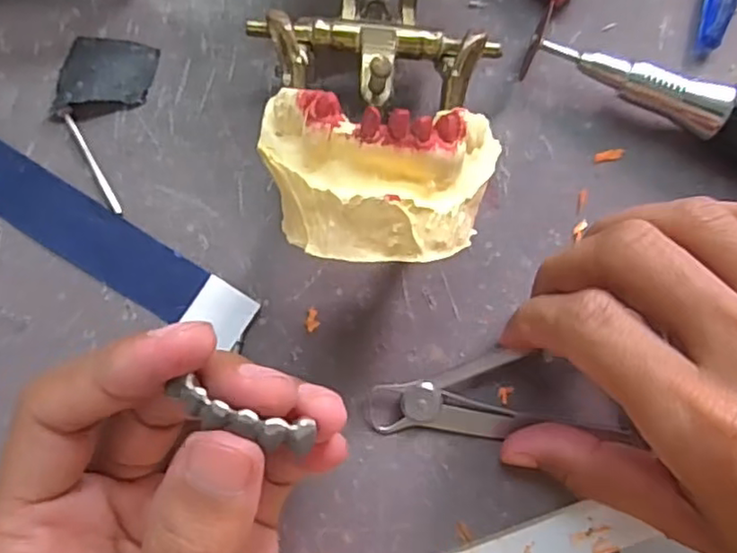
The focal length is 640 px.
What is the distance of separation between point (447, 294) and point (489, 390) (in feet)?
0.118

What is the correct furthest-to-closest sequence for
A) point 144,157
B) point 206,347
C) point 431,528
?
point 144,157 > point 431,528 > point 206,347

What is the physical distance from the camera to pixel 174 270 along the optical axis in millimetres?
215

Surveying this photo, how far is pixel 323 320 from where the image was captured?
0.215m

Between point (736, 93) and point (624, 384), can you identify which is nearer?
point (624, 384)

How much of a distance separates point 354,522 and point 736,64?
218 mm

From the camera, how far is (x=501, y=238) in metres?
0.225

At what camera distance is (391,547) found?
20.1cm

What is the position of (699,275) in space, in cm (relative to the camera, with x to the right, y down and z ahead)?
(8.5, 0.0, 16.1)

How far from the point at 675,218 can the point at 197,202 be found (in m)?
0.149

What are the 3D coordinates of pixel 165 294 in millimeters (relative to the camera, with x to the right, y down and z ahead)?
(-65, 7, 214)

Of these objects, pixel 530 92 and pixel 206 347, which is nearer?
pixel 206 347

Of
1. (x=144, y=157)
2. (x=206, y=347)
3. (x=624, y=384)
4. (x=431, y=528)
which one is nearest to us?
(x=206, y=347)

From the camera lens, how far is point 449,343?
217mm

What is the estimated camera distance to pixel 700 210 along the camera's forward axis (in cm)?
17.2

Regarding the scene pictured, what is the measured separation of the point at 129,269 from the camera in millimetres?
215

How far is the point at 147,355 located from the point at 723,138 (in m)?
0.201

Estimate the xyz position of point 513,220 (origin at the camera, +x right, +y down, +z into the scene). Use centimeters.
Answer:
(5.1, -1.9, 22.7)

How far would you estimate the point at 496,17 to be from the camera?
0.241 meters

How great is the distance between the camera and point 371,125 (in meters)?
0.145

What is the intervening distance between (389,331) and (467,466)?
0.052 m

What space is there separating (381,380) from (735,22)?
19.0cm

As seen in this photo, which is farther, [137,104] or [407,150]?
[137,104]
